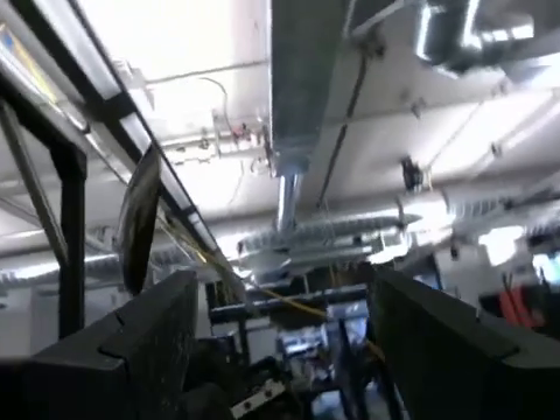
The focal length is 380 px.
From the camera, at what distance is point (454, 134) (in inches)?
136.88

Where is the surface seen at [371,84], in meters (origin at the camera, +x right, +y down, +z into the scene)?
(0.614, -0.848, 2.603)

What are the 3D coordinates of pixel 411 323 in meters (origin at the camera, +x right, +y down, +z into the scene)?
(0.030, 0.026, 0.087)

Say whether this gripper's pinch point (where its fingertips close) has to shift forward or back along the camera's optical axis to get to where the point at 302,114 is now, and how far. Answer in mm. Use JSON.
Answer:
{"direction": "forward", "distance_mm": 2125}

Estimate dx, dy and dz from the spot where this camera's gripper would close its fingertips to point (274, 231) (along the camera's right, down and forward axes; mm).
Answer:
(-75, 243, 4485)

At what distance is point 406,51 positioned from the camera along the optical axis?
2.349 meters

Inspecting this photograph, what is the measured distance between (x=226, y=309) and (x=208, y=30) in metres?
3.381

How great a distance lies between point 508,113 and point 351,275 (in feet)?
8.771

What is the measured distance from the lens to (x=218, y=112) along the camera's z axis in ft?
8.327

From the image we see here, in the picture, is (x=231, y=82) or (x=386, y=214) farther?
(x=386, y=214)

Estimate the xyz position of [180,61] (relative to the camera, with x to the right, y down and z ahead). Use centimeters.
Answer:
(-55.4, -82.4, 204.9)

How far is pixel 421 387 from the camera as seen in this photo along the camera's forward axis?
0.084 metres

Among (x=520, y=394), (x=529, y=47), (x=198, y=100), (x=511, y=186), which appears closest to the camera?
(x=520, y=394)

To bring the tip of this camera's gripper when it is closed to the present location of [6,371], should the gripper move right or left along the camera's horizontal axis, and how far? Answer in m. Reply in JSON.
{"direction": "left", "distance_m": 0.027}

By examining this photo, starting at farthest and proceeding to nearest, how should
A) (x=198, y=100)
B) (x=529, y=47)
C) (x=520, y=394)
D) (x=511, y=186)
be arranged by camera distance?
(x=511, y=186), (x=198, y=100), (x=529, y=47), (x=520, y=394)

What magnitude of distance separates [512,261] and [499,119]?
6.999ft

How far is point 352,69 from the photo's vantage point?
7.866 feet

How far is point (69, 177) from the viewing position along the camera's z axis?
696 millimetres

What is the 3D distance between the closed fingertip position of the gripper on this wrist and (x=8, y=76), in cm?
58.9

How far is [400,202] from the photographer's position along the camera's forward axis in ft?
15.132

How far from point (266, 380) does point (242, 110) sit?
7.805ft

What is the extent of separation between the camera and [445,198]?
4.491 meters

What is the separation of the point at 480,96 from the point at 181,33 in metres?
2.329

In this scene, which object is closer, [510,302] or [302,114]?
[302,114]

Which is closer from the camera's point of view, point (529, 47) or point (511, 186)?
point (529, 47)

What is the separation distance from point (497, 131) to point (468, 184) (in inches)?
40.97

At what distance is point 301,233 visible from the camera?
4.703m
